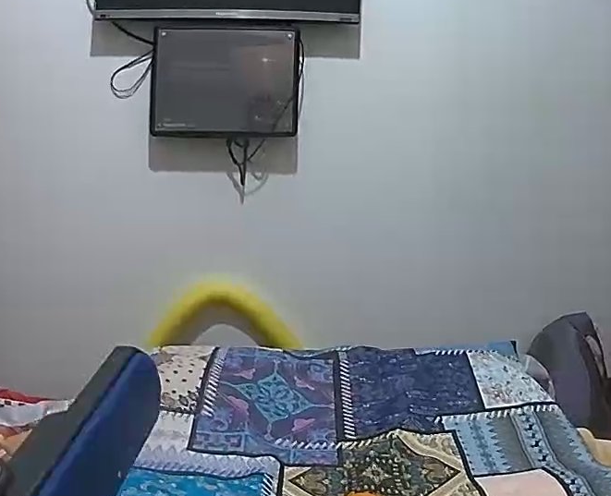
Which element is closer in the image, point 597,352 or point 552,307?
point 597,352

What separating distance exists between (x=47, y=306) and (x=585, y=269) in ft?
5.633

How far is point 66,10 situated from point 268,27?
59.1cm

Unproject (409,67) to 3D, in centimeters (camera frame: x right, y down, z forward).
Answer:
(29.2, -51.4, 154.8)

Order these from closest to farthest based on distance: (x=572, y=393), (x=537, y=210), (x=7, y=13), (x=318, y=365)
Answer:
(x=318, y=365)
(x=7, y=13)
(x=572, y=393)
(x=537, y=210)

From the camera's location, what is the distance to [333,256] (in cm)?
163.5

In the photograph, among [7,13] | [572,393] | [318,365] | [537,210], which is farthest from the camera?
[537,210]

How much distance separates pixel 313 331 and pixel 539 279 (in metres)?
0.745

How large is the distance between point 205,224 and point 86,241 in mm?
353

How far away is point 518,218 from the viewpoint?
1681 millimetres

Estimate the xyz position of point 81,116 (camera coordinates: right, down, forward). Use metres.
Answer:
(-0.632, -0.345, 1.470)

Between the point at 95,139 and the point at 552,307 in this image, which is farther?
the point at 552,307

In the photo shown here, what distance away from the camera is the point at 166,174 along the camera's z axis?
1.533 m

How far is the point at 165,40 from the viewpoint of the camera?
1386mm

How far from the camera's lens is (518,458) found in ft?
2.235

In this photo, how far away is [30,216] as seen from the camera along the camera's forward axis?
1.504 meters

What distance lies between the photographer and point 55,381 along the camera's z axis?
1606mm

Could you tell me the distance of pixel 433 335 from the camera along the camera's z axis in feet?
5.670

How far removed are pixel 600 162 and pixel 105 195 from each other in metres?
1.542

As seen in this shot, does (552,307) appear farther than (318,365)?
Yes

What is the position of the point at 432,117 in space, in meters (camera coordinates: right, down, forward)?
(0.363, -0.376, 1.585)

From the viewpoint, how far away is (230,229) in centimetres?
158.6

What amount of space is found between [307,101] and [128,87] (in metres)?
0.501
